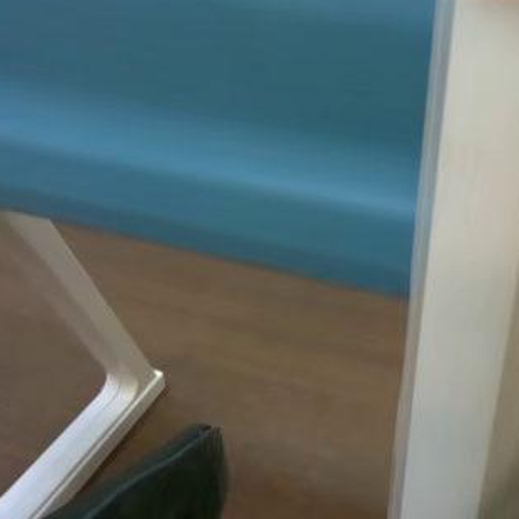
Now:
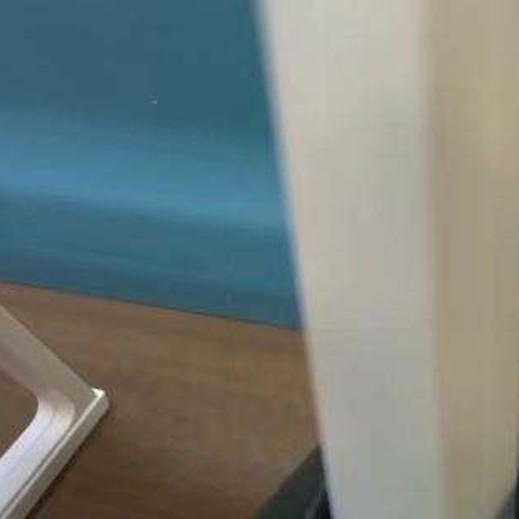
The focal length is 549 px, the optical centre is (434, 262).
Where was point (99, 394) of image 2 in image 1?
[158, 375]
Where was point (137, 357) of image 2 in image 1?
[190, 345]
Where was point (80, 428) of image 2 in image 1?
[141, 403]
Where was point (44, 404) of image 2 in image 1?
[112, 377]
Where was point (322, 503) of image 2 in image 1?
on the gripper
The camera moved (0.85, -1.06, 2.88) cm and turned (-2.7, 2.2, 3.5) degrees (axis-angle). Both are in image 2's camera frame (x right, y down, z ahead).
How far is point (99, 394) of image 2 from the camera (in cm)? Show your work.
Same point in image 1: (158, 375)
Lens distortion: small
Corrected for the turn = (158, 375) rotated by (2.7, -2.2, -3.5) degrees = (141, 368)
Disparity in x = 141 - 99 = 42 px
Pixels from centre = 141 - 434 = -293 px
Depth = (focal length · move right - pixels from centre · move ahead) / disparity = (549 · 0.85 - (-293) · 2.88) / 42 = (466.65 - (-843.84)) / 42 = 1310.49 / 42 = 31.2 cm
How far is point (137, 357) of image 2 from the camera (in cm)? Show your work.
Same point in image 1: (190, 345)
Lens distortion: small
Corrected for the turn = (190, 345) rotated by (2.7, -2.2, -3.5) degrees = (171, 335)
Disparity in x = 171 - 137 = 34 px
Pixels from centre = 171 - 434 = -263 px
Depth = (focal length · move right - pixels from centre · move ahead) / disparity = (549 · 0.85 - (-263) · 2.88) / 34 = (466.65 - (-757.44)) / 34 = 1224.09 / 34 = 36.0 cm
